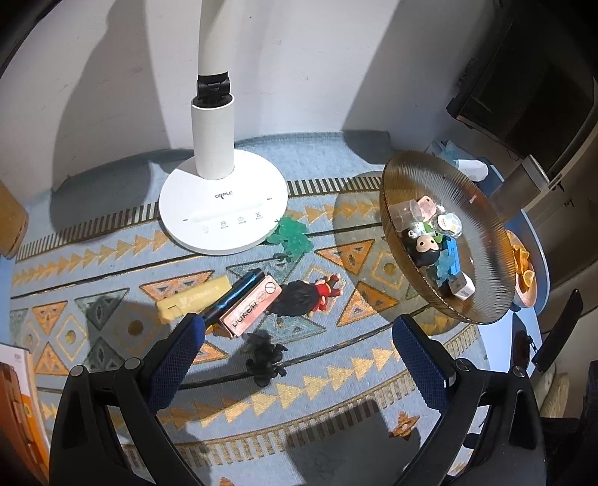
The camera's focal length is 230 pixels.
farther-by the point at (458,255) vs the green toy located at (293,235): 6.7 cm.
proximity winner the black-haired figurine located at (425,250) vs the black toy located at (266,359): The black toy.
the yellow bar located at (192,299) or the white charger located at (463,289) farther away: The white charger.
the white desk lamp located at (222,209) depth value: 24.5 cm.
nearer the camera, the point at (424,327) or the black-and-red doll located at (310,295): The black-and-red doll located at (310,295).
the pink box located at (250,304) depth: 17.6 cm.
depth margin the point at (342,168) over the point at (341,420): 16.3 cm.
